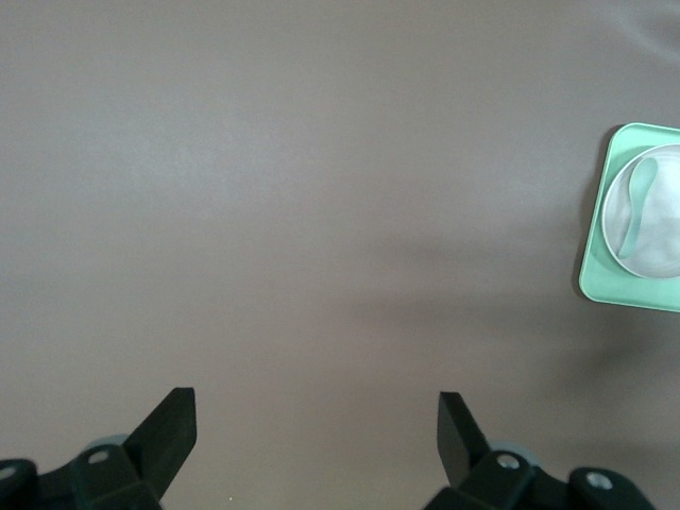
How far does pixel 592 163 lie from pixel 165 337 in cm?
68.4

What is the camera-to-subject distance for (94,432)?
621mm

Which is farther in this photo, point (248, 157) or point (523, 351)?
point (523, 351)

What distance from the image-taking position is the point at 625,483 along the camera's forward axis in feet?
0.314

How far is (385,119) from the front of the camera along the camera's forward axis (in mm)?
584

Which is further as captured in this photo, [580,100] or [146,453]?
[580,100]

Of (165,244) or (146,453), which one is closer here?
(146,453)

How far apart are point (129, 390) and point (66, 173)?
327mm

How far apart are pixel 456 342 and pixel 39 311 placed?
61.8 centimetres

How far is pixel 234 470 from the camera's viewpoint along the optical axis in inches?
25.17

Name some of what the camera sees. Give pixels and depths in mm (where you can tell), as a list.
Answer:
- spoon (635, 208): 614 mm
- tray (594, 272): 626 mm
- plate (665, 213)

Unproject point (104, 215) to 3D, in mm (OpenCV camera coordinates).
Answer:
(-340, -63, 582)

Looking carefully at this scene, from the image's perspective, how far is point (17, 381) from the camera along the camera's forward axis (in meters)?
0.605

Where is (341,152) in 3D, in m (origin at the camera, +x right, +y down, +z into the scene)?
(-0.003, -0.153, 0.587)

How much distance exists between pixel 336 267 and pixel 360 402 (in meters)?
0.214

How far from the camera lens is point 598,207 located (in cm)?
61.3

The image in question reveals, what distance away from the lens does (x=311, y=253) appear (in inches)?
23.72

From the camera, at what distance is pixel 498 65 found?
0.582 metres
